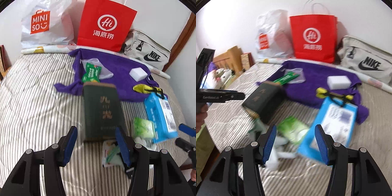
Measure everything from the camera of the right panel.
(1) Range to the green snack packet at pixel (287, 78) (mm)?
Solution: 379 mm
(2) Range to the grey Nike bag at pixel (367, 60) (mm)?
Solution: 298 mm
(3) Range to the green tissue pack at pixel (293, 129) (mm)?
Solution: 216 mm
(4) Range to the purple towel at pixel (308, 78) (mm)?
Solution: 381 mm
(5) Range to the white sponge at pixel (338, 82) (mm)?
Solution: 303 mm
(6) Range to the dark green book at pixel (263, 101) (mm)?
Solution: 243 mm
